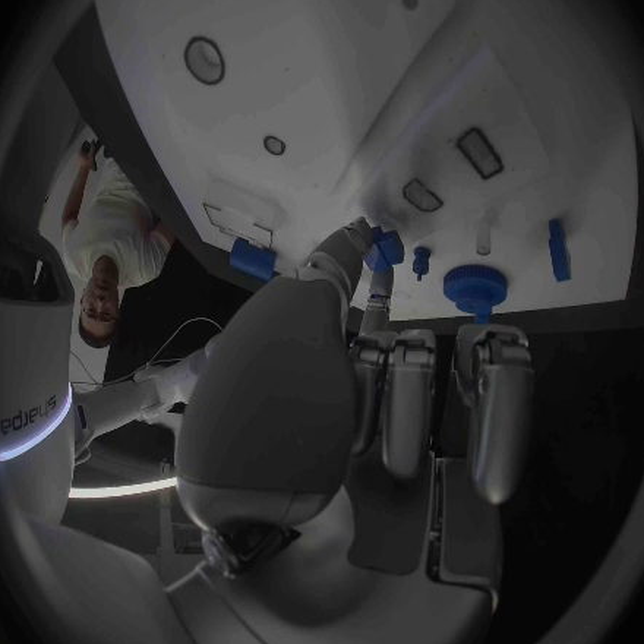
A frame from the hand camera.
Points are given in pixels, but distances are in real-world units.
measured distance pixel (x=439, y=265) to pixel (x=498, y=248) - 6 cm.
pixel (x=224, y=111) depth estimate - 7 cm.
pixel (x=439, y=265) vs pixel (x=407, y=230) depth delta - 3 cm.
measured distance pixel (x=224, y=111) to pixel (x=407, y=230) - 13 cm.
depth to pixel (x=498, y=248) - 10 cm.
line length pixel (x=316, y=214) to pixel (x=202, y=211) - 15 cm.
nearest to cam (pixel (x=316, y=214)|pixel (x=202, y=211)) - Pixel (x=316, y=214).
pixel (x=246, y=141) camera range - 9 cm.
